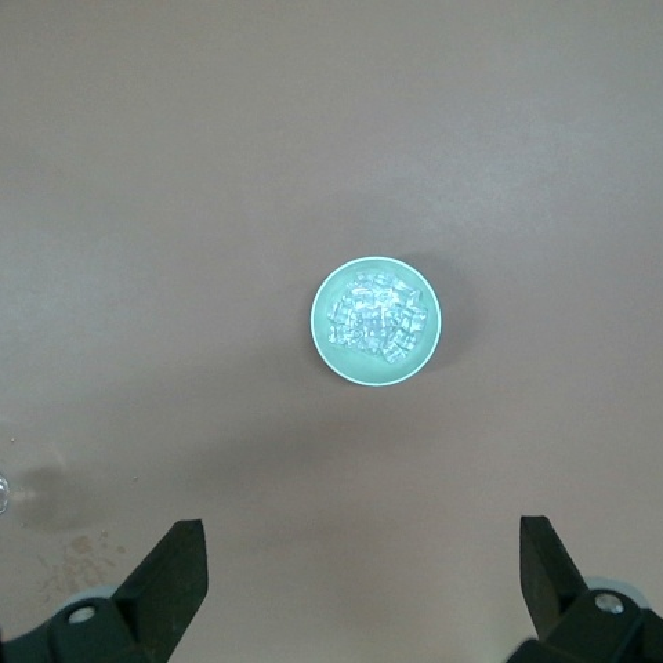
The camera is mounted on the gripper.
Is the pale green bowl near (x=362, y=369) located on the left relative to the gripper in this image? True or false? true
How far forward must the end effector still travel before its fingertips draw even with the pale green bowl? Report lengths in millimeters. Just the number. 415
